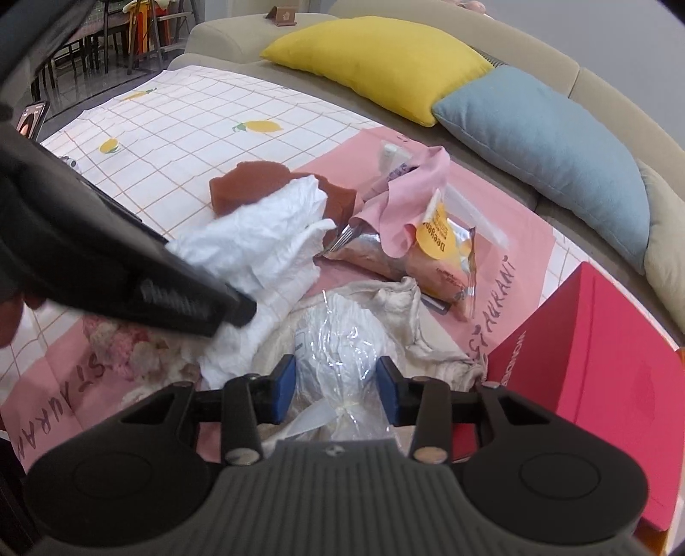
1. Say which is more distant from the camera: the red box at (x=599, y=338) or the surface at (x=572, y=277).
surface at (x=572, y=277)
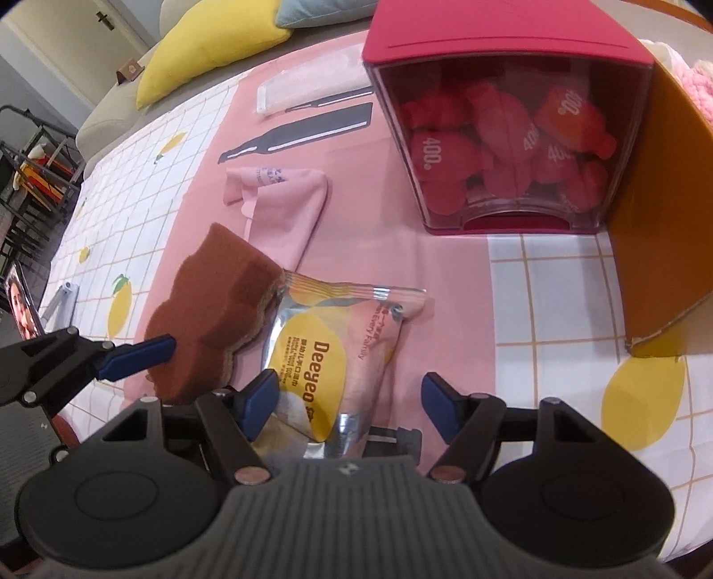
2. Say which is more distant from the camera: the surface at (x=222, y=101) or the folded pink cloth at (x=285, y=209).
surface at (x=222, y=101)
